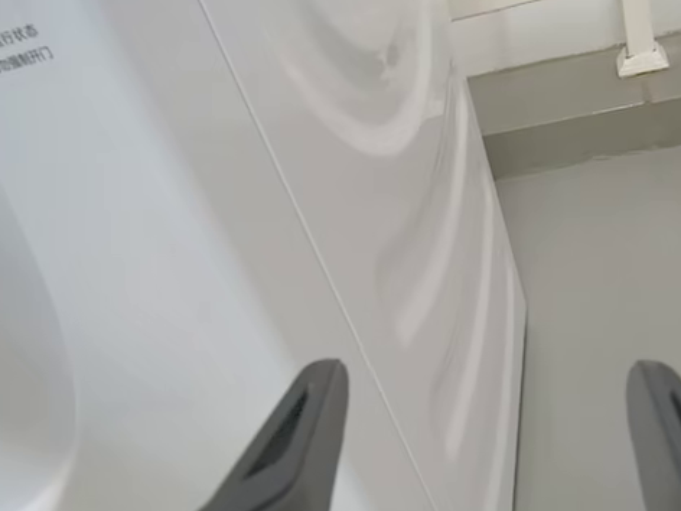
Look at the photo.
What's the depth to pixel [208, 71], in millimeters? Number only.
247
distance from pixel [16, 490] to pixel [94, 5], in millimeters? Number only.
272
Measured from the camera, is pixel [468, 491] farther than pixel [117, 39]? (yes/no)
Yes
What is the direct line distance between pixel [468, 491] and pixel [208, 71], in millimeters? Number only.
308
